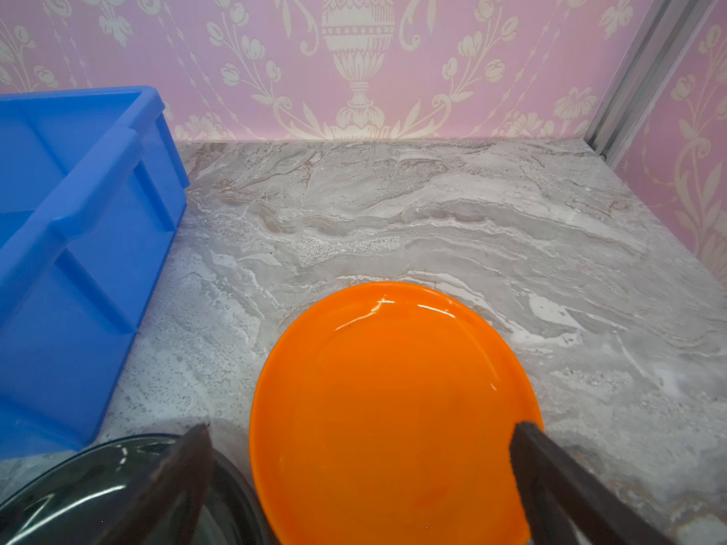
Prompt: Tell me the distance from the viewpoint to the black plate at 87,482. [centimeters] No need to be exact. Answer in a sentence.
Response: Measured from the camera, the black plate at 87,482 is 15 centimeters away.

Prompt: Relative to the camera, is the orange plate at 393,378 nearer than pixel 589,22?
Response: yes

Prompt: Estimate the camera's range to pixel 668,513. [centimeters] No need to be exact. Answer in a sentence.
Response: Pixel 668,513 lies at roughly 15 centimeters from the camera.

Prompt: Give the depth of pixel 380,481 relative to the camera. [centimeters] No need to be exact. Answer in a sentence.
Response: Pixel 380,481 lies at roughly 16 centimeters from the camera.

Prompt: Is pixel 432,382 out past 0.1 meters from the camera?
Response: yes

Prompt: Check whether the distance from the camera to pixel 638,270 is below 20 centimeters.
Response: no

